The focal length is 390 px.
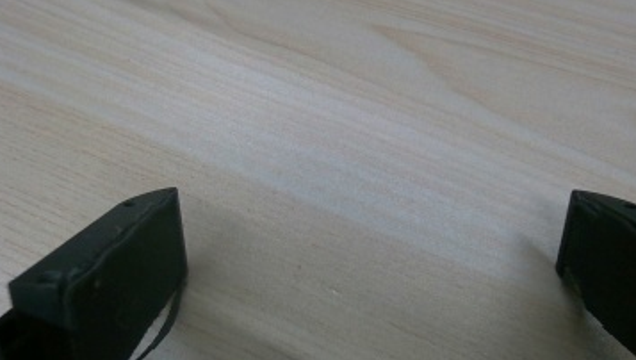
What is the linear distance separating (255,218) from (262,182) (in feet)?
0.035

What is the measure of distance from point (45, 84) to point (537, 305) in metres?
0.161

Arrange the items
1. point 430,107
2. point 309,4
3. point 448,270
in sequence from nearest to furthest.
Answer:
point 448,270
point 430,107
point 309,4

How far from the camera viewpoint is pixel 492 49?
12.9 cm

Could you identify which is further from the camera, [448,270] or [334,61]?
[334,61]

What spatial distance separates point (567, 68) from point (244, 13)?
0.370 feet

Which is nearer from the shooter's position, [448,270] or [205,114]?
[448,270]

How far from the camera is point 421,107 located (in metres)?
0.119

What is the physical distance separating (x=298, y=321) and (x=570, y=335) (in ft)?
0.213

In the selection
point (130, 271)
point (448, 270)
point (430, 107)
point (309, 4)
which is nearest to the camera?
point (130, 271)

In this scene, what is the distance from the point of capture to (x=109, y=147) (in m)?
0.118

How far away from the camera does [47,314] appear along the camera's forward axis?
0.166ft

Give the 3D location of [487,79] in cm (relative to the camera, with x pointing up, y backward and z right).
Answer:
(3.3, -12.3, 5.5)

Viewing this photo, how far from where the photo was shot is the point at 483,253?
9.9 cm

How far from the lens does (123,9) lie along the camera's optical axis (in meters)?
0.144

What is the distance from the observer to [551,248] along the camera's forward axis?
9.8cm

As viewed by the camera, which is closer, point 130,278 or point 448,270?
point 130,278

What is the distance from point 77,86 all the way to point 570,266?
152 millimetres

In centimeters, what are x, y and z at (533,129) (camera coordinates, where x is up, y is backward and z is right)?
(1.5, -11.4, 6.5)

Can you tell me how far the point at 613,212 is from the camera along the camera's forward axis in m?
0.068

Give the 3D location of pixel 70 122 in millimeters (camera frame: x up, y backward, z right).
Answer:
(18, -123, -77)

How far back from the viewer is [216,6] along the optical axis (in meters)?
0.143

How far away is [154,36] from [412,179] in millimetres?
102
